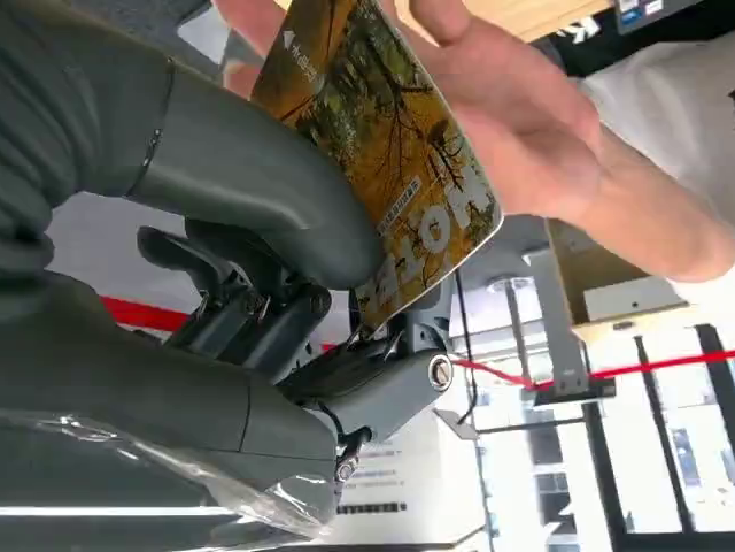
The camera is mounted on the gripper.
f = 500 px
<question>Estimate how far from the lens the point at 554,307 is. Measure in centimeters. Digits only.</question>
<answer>312.3</answer>
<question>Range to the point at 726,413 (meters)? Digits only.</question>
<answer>3.698</answer>
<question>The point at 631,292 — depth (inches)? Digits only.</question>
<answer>85.1</answer>
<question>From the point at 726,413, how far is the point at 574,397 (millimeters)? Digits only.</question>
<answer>1723</answer>
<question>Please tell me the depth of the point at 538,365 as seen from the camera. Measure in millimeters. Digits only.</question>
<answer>3720</answer>
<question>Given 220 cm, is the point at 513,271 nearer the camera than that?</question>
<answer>No</answer>
